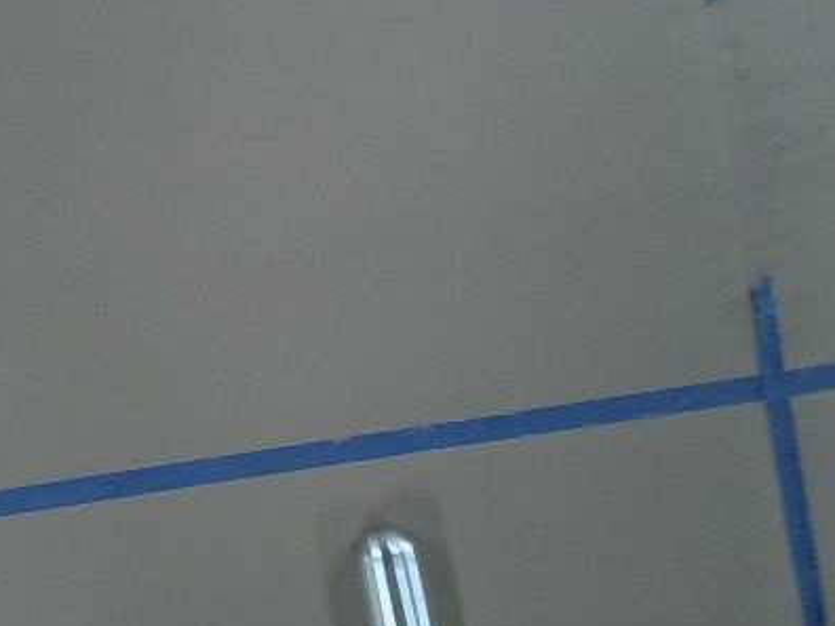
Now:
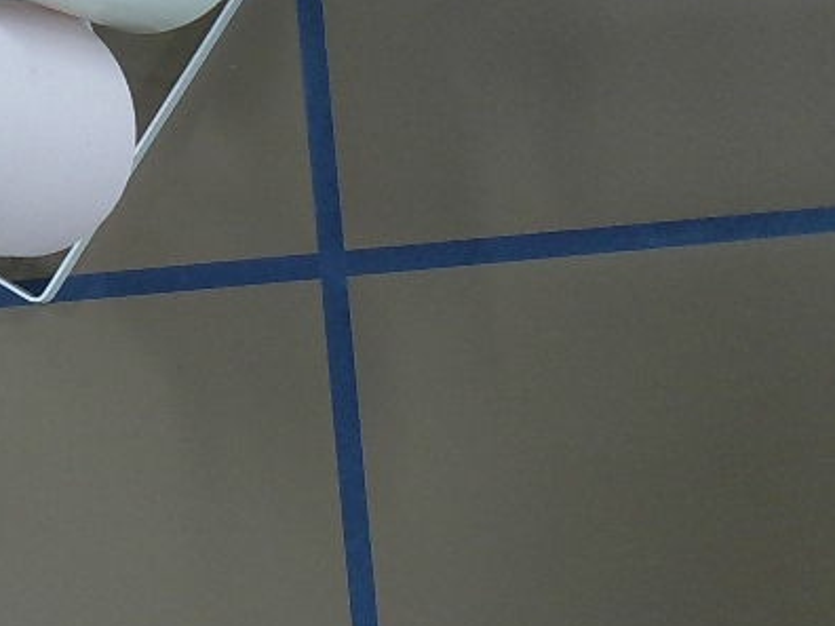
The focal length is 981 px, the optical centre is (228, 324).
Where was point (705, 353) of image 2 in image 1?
[105, 607]
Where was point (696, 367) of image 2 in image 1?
[97, 623]
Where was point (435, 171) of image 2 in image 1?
out of view
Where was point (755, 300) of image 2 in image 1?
[151, 551]
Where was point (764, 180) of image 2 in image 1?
[151, 430]
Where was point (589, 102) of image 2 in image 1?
out of view
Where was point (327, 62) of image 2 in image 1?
out of view
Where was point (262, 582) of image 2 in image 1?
out of view
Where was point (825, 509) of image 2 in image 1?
out of view
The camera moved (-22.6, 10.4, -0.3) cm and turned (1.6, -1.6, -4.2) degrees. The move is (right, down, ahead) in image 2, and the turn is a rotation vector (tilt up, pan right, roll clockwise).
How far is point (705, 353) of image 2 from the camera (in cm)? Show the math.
Match in image 1: (105, 607)
Lens distortion: small
Without the rotation = (105, 607) rotated by (-1.6, 1.6, 4.2) degrees = (110, 627)
Disparity in x = 110 - 705 = -595 px
Pixels from centre = 110 - 228 = -118 px
Depth = (focal length * move right - pixels from centre * move ahead) / disparity = (981 * (-22.6) - (-118) * (-0.3)) / (-595) = (-22170.6 - 35.4) / (-595) = -22206 / (-595) = 37.3 cm
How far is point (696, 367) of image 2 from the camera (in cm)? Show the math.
Match in image 1: (97, 623)
Lens distortion: small
Without the rotation = (97, 623) rotated by (-1.6, 1.6, 4.2) degrees = (101, 643)
Disparity in x = 101 - 696 = -595 px
Pixels from centre = 101 - 228 = -127 px
Depth = (focal length * move right - pixels from centre * move ahead) / disparity = (981 * (-22.6) - (-127) * (-0.3)) / (-595) = (-22170.6 - 38.1) / (-595) = -22208.7 / (-595) = 37.3 cm
